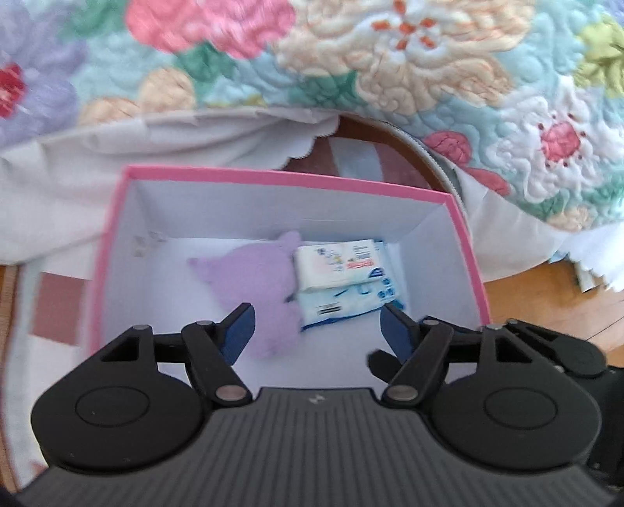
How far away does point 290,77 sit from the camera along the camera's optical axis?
19.0 cm

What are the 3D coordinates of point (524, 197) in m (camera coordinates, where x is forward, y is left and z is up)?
(0.228, -0.206, 0.041)

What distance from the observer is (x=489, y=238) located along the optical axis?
287mm

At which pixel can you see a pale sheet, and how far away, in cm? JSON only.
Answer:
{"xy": [155, 136], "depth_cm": 21.3}

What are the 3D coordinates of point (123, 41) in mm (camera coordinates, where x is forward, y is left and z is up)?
(143, 142, 148)

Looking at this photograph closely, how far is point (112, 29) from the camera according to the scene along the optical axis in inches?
5.12

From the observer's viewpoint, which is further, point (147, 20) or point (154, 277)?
point (154, 277)

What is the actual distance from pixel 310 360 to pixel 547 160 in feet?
0.920

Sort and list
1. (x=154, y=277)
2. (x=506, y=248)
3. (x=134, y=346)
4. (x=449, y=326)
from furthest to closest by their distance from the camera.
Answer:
(x=506, y=248)
(x=154, y=277)
(x=449, y=326)
(x=134, y=346)

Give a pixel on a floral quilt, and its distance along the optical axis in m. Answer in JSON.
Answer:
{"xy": [410, 78], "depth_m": 0.170}

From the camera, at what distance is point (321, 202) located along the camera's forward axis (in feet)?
0.792

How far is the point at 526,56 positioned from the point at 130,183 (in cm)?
28.4

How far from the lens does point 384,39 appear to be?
143 mm

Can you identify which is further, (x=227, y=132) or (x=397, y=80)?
(x=227, y=132)

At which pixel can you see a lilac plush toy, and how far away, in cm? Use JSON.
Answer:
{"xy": [254, 288], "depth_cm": 23.7}

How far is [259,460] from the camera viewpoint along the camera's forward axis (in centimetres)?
4.0

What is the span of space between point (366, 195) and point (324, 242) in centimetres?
8.2

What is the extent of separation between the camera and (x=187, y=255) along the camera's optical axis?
0.860ft

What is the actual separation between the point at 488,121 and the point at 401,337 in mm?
174

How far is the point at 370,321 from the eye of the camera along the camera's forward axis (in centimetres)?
28.5

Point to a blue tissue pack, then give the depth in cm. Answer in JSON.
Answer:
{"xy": [343, 306], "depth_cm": 26.6}

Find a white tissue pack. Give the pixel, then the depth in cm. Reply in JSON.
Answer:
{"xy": [337, 265], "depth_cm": 26.6}
